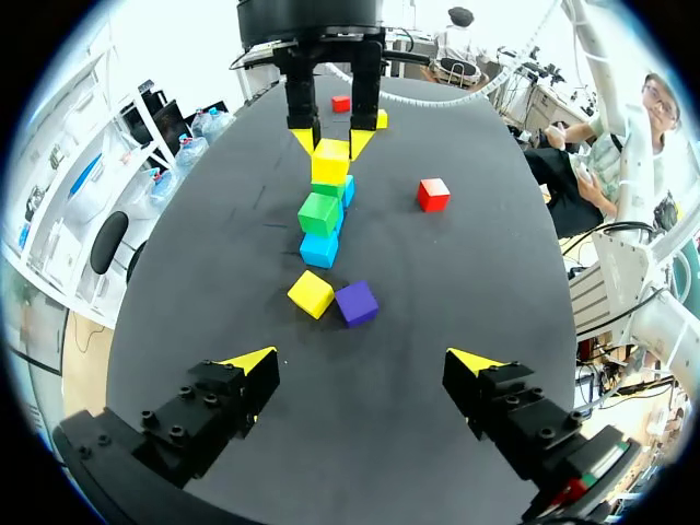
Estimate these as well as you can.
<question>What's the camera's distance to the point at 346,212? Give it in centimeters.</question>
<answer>Approximately 28.1 cm.</answer>
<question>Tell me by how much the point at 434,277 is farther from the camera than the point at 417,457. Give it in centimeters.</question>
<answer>Approximately 8.3 cm.</answer>
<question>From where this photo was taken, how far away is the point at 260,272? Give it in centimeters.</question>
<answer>Approximately 24.6 cm.</answer>
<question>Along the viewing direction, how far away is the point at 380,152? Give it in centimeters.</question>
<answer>Approximately 33.8 cm.</answer>
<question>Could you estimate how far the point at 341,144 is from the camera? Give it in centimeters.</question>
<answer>Approximately 18.4 cm.</answer>
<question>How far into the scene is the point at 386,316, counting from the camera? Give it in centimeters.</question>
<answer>Approximately 22.3 cm.</answer>
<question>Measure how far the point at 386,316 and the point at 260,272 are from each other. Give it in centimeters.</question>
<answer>Approximately 14.8 cm.</answer>
